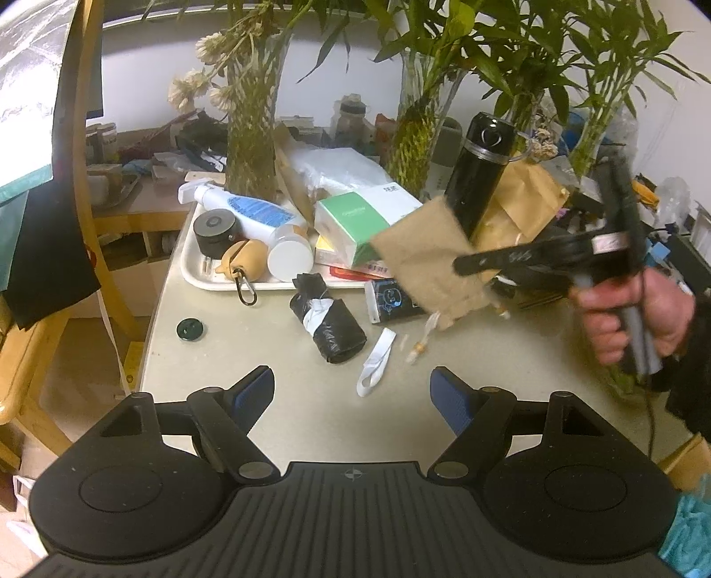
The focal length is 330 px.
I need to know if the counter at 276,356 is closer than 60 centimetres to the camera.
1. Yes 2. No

1

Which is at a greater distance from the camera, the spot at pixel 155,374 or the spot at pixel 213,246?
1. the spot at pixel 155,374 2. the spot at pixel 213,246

2

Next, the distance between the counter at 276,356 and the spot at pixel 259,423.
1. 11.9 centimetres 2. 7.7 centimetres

2

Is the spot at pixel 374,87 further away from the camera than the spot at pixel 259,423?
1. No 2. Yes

2

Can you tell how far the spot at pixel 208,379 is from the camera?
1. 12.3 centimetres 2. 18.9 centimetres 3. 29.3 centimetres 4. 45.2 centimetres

3

